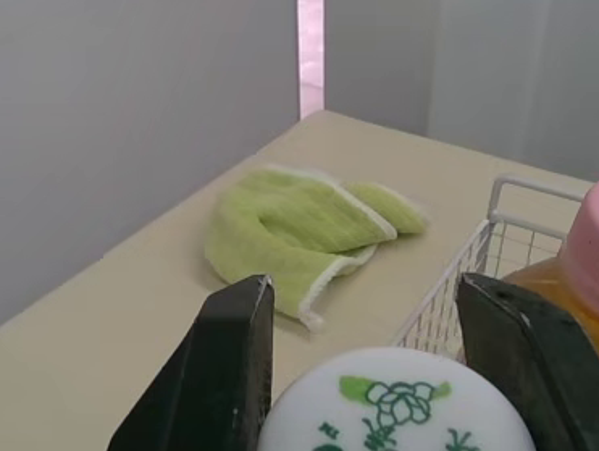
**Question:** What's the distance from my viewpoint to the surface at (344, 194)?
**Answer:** roughly 20.9 inches

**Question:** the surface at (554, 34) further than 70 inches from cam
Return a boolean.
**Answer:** false

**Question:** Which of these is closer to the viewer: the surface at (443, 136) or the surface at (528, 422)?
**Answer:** the surface at (528, 422)

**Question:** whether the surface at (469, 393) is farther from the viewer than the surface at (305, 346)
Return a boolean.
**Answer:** false

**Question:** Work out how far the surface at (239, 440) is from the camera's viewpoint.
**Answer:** roughly 2.4 inches

